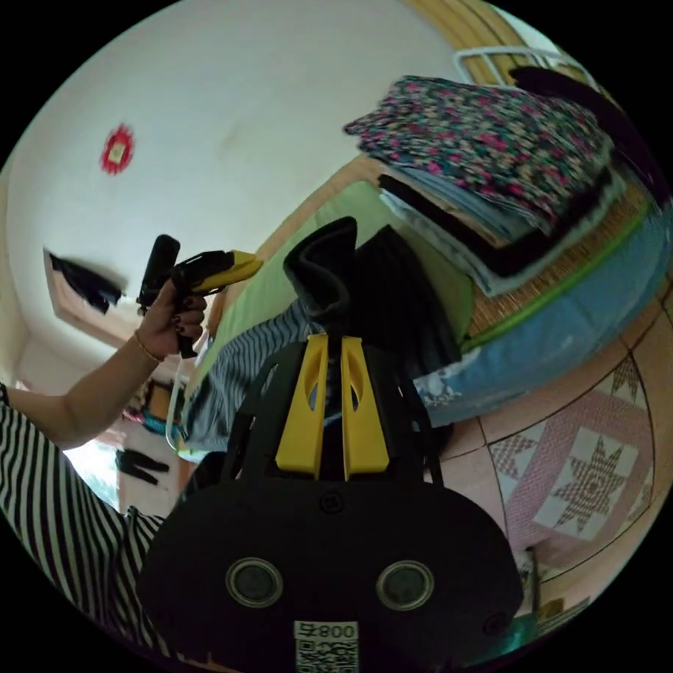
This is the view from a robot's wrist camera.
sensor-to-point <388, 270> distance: 30.4 cm.
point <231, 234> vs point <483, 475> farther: Point <231, 234>.
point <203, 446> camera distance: 54.1 cm.
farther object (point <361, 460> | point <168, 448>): Point <168, 448>.
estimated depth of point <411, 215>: 33.1 cm.
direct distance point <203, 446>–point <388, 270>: 72.7 cm.
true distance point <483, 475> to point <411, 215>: 74.2 cm.
